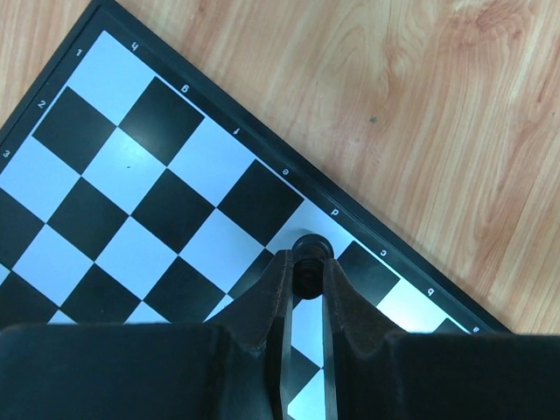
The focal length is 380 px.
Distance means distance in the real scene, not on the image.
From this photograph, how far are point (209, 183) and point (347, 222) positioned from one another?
0.072m

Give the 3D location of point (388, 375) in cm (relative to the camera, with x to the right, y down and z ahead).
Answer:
(0.9, 1.4, 3.1)

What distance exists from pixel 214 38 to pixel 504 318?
219 millimetres

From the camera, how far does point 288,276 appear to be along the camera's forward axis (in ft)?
0.367

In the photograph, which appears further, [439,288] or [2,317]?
[2,317]

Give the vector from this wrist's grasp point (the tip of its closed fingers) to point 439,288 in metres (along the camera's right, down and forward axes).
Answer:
(0.070, 0.020, 0.037)

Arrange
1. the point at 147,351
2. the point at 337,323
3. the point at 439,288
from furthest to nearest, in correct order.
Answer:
1. the point at 439,288
2. the point at 337,323
3. the point at 147,351

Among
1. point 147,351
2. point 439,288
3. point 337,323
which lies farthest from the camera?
point 439,288

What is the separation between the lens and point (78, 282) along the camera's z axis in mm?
204

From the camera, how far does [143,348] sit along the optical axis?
0.110 feet

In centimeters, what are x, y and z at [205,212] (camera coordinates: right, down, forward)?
(-3.7, 0.1, 19.3)

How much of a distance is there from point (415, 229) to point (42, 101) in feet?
0.662

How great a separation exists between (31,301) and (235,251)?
0.113 metres

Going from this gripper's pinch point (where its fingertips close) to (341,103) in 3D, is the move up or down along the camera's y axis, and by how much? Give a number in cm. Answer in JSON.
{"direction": "up", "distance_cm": 7.6}

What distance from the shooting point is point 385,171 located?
199 mm

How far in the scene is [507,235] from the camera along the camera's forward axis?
0.196 meters

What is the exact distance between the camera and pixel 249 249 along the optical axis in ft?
0.633

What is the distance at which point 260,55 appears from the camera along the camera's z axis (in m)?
0.199

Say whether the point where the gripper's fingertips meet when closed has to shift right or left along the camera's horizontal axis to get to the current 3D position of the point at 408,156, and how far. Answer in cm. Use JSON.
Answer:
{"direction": "right", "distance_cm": 5.7}

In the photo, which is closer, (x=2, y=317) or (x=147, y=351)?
(x=147, y=351)

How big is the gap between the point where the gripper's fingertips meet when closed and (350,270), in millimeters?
48

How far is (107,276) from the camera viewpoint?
0.202 metres

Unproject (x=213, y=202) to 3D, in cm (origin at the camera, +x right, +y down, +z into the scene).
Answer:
(-3.2, -0.4, 19.2)

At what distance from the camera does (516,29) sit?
0.605 feet

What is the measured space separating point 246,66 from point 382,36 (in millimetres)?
73
